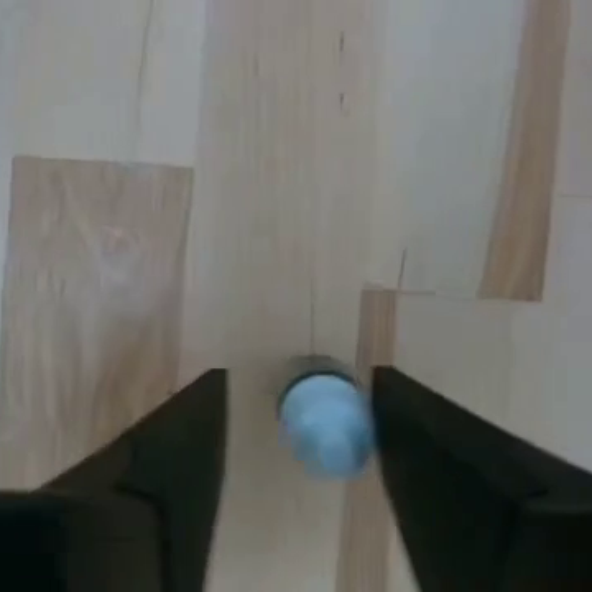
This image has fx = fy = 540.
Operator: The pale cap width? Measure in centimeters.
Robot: Approximately 1.5cm
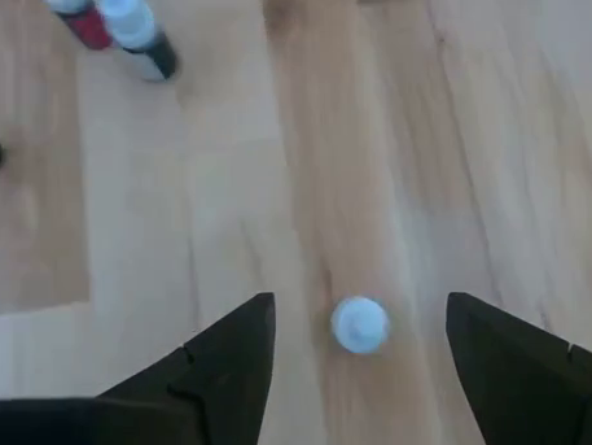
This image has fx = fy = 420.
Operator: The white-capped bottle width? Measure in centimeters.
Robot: Approximately 1.9cm
